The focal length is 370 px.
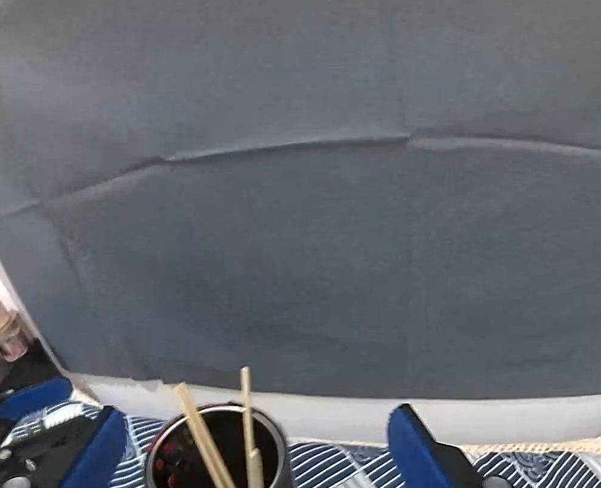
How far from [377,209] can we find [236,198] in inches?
4.85

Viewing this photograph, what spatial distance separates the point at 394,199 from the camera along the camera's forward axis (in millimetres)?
303

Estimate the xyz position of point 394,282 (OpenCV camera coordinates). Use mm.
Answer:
(88, 33, 340)

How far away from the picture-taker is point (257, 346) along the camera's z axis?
1.355 feet

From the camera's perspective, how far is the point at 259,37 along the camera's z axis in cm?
26.0

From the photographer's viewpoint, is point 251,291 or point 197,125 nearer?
point 197,125

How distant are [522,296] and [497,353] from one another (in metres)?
0.076

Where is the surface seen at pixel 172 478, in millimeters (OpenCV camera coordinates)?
(-95, 175, 228)

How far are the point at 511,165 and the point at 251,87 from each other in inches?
8.54

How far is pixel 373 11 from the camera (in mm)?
237

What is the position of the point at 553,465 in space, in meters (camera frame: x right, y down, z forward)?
(0.299, 0.225, 0.291)

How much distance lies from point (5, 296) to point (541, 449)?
0.820 meters

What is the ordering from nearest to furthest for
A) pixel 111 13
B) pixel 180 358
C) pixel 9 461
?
pixel 9 461, pixel 111 13, pixel 180 358

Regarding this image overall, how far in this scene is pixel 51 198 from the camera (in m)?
0.364

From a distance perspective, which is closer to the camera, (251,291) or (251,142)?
(251,142)

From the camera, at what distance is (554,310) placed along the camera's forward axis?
12.40 inches

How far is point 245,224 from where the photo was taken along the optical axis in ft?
1.114

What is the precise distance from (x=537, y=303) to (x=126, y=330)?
49.4 centimetres

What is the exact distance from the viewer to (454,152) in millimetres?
274

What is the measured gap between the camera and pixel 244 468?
0.866ft

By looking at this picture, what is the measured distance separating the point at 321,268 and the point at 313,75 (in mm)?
173

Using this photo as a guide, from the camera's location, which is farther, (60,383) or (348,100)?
(348,100)

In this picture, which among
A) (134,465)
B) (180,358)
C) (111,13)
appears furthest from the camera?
(180,358)
